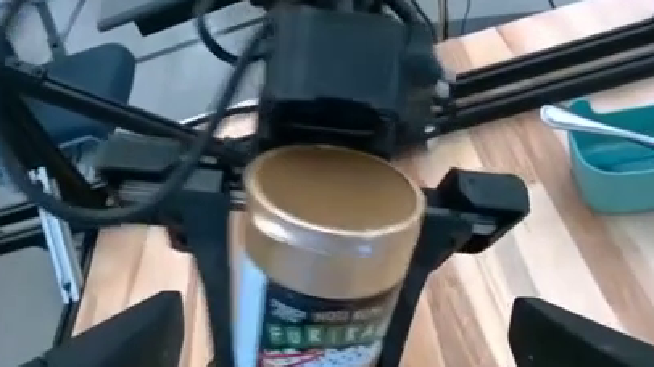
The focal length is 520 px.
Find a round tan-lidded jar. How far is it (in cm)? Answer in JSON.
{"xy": [335, 203], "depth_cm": 16.6}
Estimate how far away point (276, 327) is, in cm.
17.7
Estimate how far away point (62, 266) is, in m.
0.58
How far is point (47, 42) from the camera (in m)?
1.86
